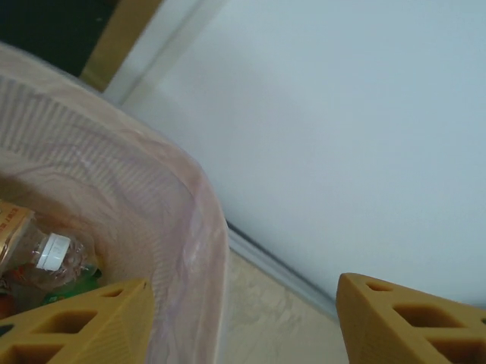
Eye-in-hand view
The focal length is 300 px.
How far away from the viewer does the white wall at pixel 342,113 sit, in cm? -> 47 cm
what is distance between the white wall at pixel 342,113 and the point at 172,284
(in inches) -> 14 in
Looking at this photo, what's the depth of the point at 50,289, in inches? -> 11 in
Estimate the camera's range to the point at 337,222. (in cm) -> 64 cm
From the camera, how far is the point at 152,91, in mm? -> 526 mm
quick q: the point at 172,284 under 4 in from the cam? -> no
